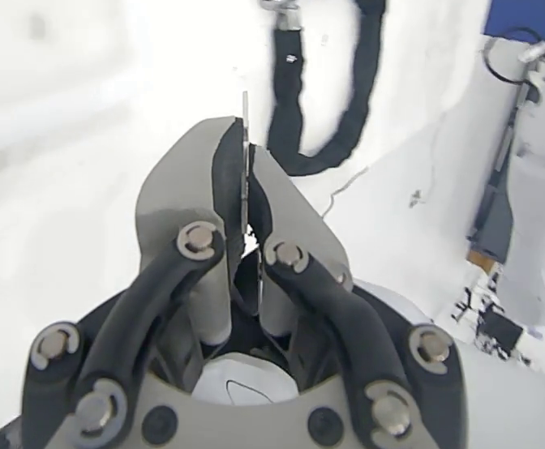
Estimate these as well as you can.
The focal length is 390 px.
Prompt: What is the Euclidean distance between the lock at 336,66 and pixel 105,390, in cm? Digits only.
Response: 39.7

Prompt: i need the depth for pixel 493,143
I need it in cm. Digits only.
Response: 399.9

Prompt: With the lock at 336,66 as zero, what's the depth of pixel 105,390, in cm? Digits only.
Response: -33.3

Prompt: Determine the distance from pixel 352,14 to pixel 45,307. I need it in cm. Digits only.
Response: 38.1

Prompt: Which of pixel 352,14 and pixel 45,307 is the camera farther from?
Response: pixel 352,14

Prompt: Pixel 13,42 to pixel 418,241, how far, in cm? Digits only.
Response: 350.9

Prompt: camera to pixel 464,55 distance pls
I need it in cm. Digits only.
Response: 68.1

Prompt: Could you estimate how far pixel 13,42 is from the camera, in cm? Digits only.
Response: 15.4

